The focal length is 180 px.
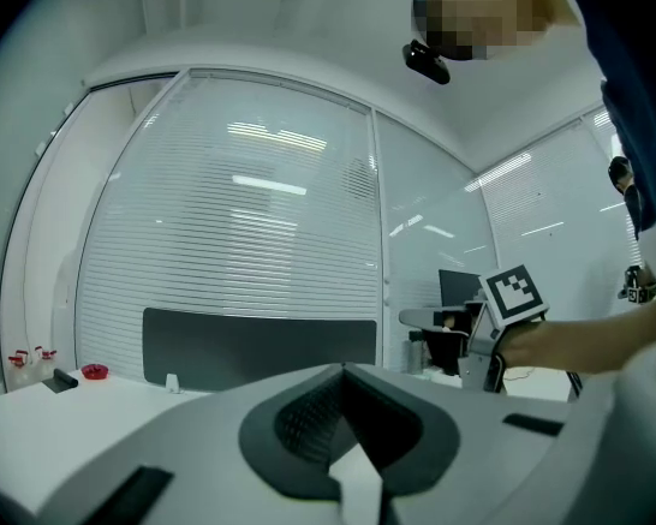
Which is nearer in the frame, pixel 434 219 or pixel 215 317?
pixel 215 317

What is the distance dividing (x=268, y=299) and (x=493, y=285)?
59.2 cm

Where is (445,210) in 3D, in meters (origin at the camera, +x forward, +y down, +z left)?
(1.064, -0.362, -0.780)

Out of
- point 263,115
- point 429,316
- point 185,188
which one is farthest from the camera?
point 263,115

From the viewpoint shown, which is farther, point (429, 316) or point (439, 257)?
point (439, 257)

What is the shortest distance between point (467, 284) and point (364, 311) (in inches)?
21.75

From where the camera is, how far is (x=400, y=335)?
72.3 cm

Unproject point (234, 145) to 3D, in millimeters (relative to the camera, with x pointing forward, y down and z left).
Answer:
(680, -511, 406)

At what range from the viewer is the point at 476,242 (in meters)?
1.152

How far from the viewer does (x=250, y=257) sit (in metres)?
0.605

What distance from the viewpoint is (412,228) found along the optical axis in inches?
35.40

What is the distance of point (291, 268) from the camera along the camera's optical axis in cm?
64.4

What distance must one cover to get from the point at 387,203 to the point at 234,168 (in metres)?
0.713

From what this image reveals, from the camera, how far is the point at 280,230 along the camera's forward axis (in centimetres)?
66.4

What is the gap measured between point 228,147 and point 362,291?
0.841 metres

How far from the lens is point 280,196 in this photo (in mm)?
696

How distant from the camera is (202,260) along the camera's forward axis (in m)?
0.547

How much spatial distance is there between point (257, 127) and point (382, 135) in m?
0.762

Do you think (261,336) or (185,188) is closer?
(261,336)

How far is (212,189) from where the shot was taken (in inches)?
23.97

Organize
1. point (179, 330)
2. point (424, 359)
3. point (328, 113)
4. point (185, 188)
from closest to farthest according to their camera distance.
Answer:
point (179, 330), point (185, 188), point (424, 359), point (328, 113)

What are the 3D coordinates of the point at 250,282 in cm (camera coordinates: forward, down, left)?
(58.5, 6.6, 26.2)

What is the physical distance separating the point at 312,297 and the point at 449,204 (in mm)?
1166
